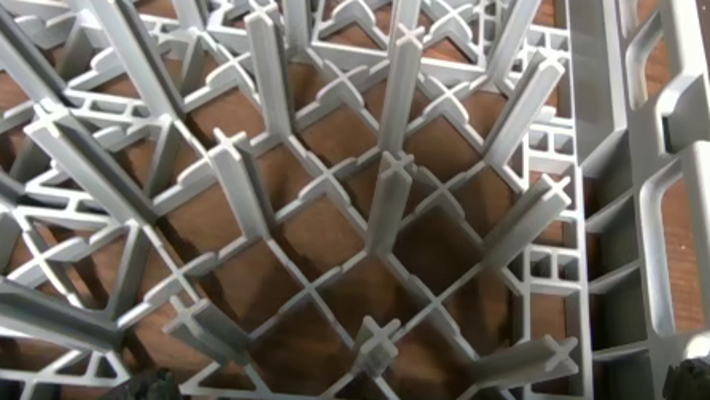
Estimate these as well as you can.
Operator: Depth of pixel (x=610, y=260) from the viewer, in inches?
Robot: It's 9.3 inches away.
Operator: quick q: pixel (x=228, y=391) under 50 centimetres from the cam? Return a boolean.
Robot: true
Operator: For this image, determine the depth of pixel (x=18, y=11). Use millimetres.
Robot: Depth: 290 millimetres.
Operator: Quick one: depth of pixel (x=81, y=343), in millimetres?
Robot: Looks like 201 millimetres.
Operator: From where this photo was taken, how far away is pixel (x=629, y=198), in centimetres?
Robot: It's roughly 20.9 centimetres from the lens.
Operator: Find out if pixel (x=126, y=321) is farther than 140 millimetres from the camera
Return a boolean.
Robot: true
